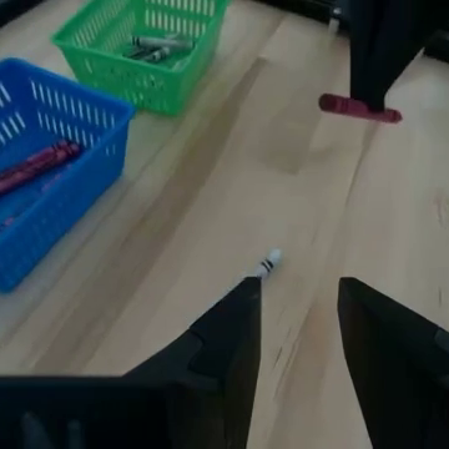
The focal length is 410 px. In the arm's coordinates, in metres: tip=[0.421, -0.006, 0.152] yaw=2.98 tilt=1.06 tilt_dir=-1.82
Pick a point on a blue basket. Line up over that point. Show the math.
Blue basket: at (19, 107)
Spot straight below the gripper: (246, 435)
Gap right in the image: about -0.191 m
Gap up in the image: about 0.216 m
Image right, in the arm's axes = (cos(yaw), sin(yaw)) = (cos(2.98), sin(2.98)) = (-0.987, 0.161)
Image up, in the arm's axes = (-sin(yaw), cos(yaw)) = (-0.161, -0.987)
Move = gap right * image right + gap up * image up = -0.191 * (-0.987, 0.161) + 0.216 * (-0.161, -0.987) = (0.154, -0.244) m
Goal = tip + move = (0.421, -0.006) + (0.154, -0.244) = (0.575, -0.250) m
Length of the move = sqrt(0.154^2 + (-0.244)^2) = 0.289 m
Lined up before moving (within 0.02 m)? 0.289 >= 0.02, so no
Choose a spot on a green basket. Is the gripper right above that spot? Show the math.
Green basket: at (155, 86)
Spot straight below the gripper: (246, 435)
Gap right in the image: about -0.093 m
Gap up in the image: about 0.251 m
Image right, in the arm's axes = (cos(yaw), sin(yaw)) = (cos(2.98), sin(2.98)) = (-0.987, 0.161)
Image up, in the arm's axes = (-sin(yaw), cos(yaw)) = (-0.161, -0.987)
Move = gap right * image right + gap up * image up = -0.093 * (-0.987, 0.161) + 0.251 * (-0.161, -0.987) = (0.051, -0.263) m
Goal = tip + move = (0.421, -0.006) + (0.051, -0.263) = (0.472, -0.269) m
Length of the move = sqrt(0.051^2 + (-0.263)^2) = 0.268 m
Lined up (within 0.02 m)? 0.268 >= 0.02, so no
